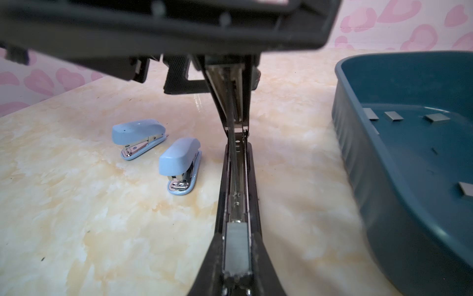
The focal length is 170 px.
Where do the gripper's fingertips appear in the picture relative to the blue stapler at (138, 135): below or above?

below

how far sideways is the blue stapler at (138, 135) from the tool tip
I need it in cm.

left by 11.7 cm

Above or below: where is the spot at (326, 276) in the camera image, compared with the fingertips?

below

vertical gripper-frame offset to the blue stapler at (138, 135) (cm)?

up by 0.9 cm

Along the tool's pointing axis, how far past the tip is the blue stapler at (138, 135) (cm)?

13.0 cm

